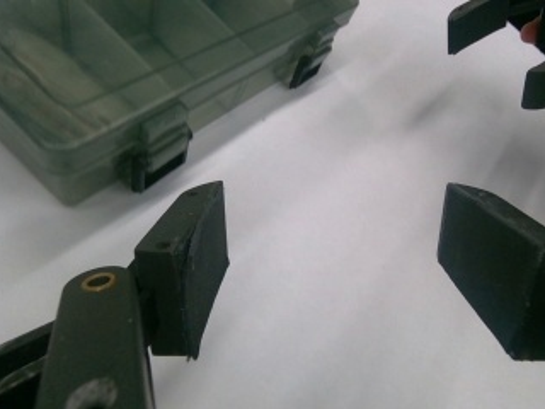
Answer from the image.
The surface at column 38, row 249 lies at roughly 144 mm from the camera.
The depth of the surface at column 339, row 339 is 171 mm.
The distance between the lens and the surface at column 235, row 118 is 207 mm.
The distance separating the surface at column 447, row 106 and the surface at column 339, row 339 is roughly 220 mm.
From the lens, the surface at column 501, row 108 is about 327 mm away.
Seen from the camera, the surface at column 447, row 106 lies at a depth of 294 mm.
The surface at column 261, row 193 lies at roughly 191 mm from the camera.
Along the camera's viewing axis, the surface at column 312, row 159 is 215 mm out.
